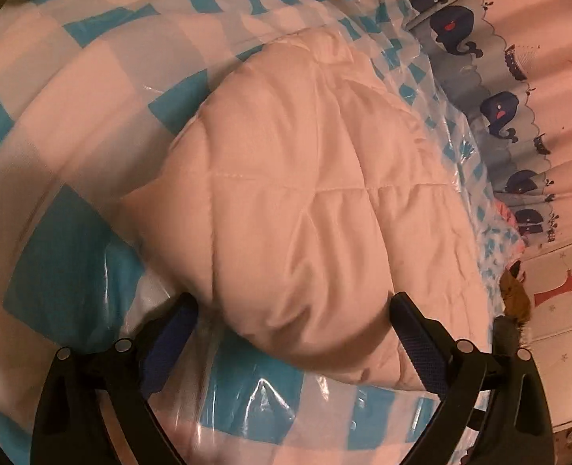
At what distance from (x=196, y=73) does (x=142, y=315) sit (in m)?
0.15

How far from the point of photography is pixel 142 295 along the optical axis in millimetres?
85

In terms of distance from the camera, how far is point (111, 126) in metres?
0.09

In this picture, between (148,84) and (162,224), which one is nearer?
(162,224)

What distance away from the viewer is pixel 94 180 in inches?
3.13

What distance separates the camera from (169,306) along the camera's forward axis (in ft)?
0.30

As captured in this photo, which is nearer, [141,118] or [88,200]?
[88,200]

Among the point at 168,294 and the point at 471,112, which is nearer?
the point at 168,294

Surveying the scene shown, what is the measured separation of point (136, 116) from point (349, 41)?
434mm

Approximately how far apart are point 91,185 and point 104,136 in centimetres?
2.5

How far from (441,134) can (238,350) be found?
721 millimetres

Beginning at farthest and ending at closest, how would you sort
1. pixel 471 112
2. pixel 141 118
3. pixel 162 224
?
pixel 471 112 > pixel 141 118 > pixel 162 224

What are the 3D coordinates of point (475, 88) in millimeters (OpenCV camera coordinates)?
(801, -607, 664)

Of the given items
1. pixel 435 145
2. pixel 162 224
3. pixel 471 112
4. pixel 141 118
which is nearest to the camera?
pixel 162 224

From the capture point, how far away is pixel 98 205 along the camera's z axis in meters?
0.08

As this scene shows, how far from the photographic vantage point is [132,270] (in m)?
0.08

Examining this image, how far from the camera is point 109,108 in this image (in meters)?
0.09

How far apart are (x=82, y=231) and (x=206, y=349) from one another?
0.249ft

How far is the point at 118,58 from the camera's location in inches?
3.30

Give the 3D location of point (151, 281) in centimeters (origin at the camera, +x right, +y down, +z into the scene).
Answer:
(-5.5, 2.0, 8.9)

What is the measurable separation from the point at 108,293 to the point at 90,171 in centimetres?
5.2

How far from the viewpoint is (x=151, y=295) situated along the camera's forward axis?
8.7cm

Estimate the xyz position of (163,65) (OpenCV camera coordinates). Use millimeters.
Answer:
(-77, -103, 112)
